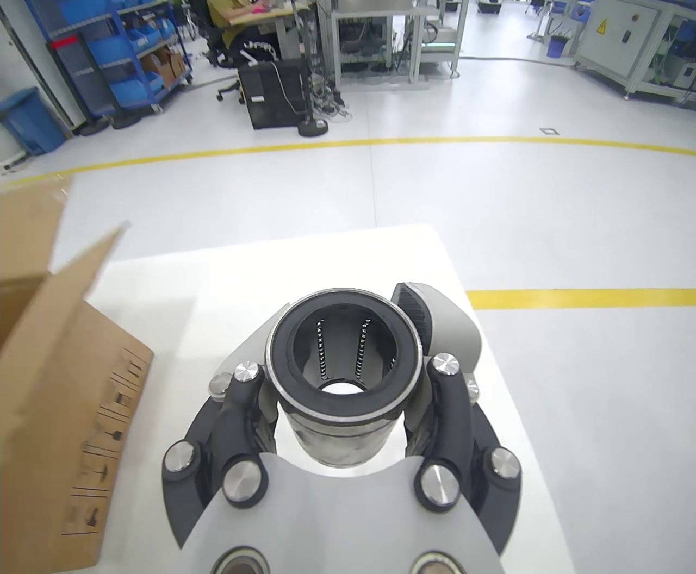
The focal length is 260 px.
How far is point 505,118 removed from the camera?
7.111 ft

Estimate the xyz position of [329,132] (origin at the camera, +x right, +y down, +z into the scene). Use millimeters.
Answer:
(-134, -1293, 2120)

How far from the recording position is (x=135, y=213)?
1.577 m

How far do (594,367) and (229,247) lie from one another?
1.198 metres

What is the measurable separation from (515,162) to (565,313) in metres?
1.238

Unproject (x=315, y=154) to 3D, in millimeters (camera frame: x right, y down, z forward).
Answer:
(-219, -985, 1898)

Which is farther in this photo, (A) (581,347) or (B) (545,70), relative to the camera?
(B) (545,70)

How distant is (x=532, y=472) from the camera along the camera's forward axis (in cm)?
24.9

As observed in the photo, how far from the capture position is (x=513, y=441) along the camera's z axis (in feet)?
0.871

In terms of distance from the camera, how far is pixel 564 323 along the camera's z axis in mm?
991

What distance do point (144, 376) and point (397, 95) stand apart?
10.275 feet

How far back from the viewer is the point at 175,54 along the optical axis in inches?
101.29

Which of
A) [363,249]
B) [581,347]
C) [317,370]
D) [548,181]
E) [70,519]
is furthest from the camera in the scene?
[548,181]

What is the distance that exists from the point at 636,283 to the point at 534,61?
3788 millimetres

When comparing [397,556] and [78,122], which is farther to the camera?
[78,122]

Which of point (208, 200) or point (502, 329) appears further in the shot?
point (208, 200)

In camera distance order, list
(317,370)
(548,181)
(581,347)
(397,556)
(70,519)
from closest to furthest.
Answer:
(397,556) → (317,370) → (70,519) → (581,347) → (548,181)

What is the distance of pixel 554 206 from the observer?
1442mm

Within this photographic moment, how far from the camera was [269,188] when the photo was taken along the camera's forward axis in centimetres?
166.5

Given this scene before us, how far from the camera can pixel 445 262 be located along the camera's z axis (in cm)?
40.8

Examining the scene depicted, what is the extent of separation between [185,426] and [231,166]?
1.990m

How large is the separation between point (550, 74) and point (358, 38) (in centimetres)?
230.8

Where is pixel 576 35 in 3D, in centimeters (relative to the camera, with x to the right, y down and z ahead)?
(298.7, -331.7, 292.6)
